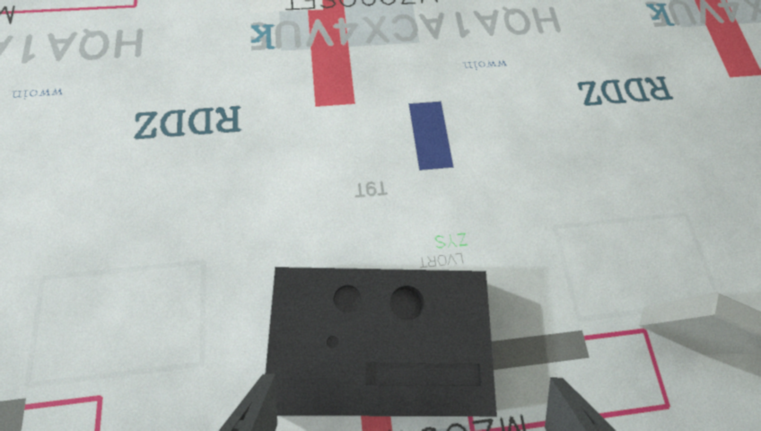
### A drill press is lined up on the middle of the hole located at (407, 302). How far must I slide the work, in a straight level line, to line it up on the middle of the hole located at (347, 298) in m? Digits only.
0.03

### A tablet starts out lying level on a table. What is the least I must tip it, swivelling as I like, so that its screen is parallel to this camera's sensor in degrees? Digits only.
20

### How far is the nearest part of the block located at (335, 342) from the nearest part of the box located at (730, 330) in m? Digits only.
0.09

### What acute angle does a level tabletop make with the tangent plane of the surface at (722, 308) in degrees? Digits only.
0

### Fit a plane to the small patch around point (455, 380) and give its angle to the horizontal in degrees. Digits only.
0

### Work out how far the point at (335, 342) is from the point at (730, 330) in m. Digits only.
0.18

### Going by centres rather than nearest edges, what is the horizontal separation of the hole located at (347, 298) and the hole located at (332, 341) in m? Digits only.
0.02

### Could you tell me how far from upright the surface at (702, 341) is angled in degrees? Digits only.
0

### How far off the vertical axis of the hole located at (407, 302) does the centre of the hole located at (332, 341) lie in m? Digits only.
0.04

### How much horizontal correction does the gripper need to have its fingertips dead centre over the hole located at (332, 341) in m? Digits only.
0.04

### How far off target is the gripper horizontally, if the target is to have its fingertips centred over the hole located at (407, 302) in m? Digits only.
0.04

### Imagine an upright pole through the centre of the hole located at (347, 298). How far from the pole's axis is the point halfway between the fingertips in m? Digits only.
0.05

